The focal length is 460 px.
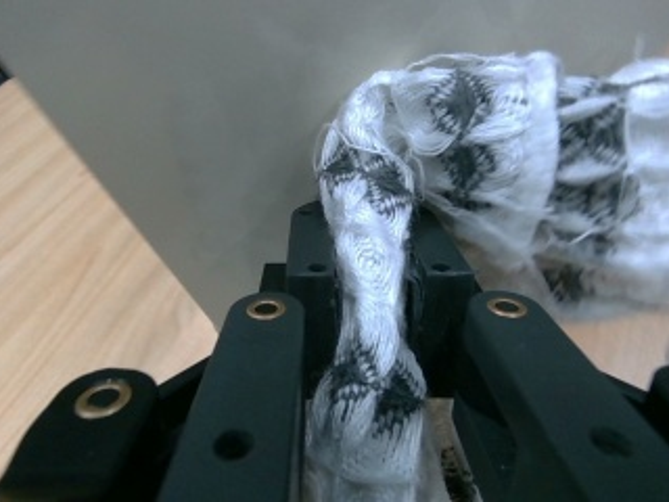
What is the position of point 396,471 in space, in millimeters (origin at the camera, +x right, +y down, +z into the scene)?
(10, 36, 73)

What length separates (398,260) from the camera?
0.086 meters

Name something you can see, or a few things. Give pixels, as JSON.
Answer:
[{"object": "rack panel", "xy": [220, 116]}]

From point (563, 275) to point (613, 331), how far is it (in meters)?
0.092

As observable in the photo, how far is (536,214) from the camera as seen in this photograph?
9.4 cm

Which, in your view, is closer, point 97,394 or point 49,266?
point 97,394

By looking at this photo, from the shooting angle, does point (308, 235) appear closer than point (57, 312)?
Yes

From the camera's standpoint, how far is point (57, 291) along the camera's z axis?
232 mm

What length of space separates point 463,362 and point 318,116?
0.192ft

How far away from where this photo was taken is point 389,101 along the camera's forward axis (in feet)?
0.308

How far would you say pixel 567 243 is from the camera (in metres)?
0.097

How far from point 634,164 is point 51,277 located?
10.24 inches

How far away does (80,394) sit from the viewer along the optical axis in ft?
0.199

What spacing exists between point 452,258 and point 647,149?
0.046 metres

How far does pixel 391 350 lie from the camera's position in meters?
0.079

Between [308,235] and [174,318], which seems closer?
[308,235]

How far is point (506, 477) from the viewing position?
0.064 meters

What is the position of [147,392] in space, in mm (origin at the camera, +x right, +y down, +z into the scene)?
(-26, 19, 62)
